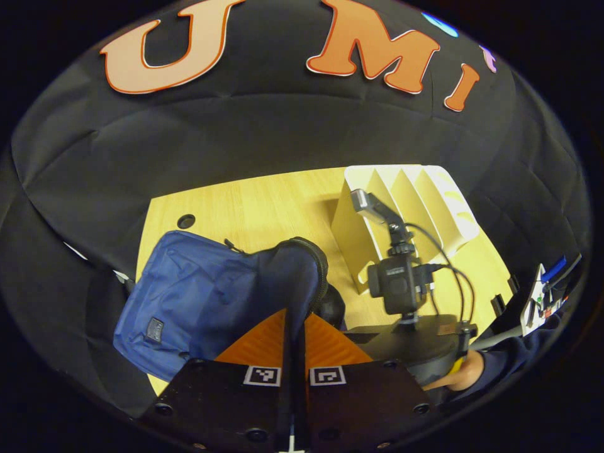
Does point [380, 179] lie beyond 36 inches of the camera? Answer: no
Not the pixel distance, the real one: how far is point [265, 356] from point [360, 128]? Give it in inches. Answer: Roughly 26.0 inches in a straight line.
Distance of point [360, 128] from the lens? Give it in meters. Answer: 0.545 meters, roughly.
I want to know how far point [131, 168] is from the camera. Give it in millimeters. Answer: 396 millimeters.
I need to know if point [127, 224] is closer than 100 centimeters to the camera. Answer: yes
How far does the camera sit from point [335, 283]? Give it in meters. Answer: Estimated at 0.450 meters.
